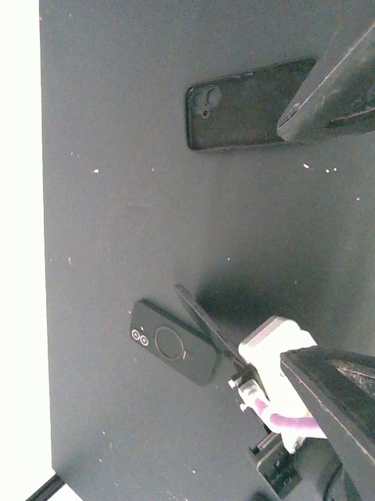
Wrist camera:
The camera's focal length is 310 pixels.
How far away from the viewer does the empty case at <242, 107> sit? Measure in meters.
Depth: 0.324 meters.

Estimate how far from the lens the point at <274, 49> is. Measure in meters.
The point at <274, 49> sits about 0.298 meters away.

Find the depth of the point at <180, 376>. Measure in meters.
0.464 meters, roughly.

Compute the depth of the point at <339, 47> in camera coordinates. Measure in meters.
0.061 meters.

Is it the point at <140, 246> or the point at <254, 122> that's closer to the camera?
The point at <254, 122>, it seems.

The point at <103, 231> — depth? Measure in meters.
Approximately 0.488 meters.

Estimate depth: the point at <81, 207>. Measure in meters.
0.505 meters or so.

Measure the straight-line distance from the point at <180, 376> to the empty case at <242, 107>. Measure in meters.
I'd say 0.375 meters.

